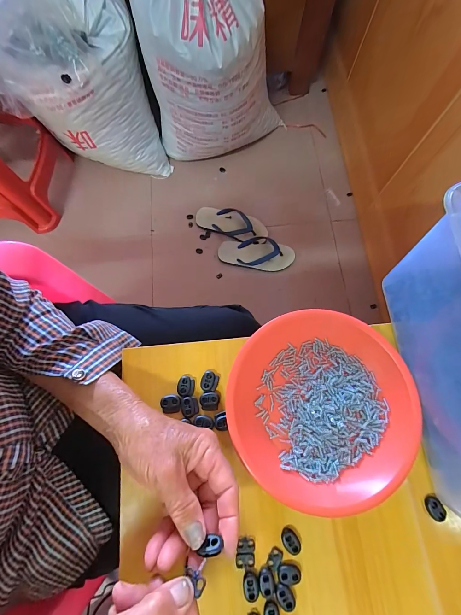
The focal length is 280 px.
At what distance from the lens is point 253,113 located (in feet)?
2.693

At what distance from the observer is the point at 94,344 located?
12.60 inches

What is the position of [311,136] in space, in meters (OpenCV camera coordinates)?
(0.290, -0.611, 0.994)

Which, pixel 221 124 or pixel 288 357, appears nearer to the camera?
pixel 288 357

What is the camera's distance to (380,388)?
0.313 meters

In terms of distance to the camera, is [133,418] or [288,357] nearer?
[133,418]

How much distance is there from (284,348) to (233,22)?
69.9cm

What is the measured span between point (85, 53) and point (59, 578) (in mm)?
914

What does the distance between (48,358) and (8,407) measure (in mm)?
57

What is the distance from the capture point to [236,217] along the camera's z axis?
35.32 inches

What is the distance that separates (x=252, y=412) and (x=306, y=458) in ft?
0.235

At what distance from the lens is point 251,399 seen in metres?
0.312

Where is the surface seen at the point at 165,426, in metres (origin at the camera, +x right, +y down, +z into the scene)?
(-0.059, 0.109, 0.260)

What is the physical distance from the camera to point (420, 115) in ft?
2.092

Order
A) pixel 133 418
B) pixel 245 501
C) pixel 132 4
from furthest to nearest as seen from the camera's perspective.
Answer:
pixel 132 4 > pixel 245 501 > pixel 133 418

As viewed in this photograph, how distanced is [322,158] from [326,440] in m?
0.974

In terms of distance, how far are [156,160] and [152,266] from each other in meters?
0.351

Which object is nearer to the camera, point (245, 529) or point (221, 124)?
point (245, 529)

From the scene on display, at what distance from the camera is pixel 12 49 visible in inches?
23.49

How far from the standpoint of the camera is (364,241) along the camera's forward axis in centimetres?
86.0

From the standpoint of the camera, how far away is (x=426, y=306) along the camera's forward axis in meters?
0.268

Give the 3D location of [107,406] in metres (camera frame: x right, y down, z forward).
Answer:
(-0.121, 0.096, 0.280)

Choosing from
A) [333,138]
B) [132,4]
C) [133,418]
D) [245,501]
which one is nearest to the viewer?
[133,418]
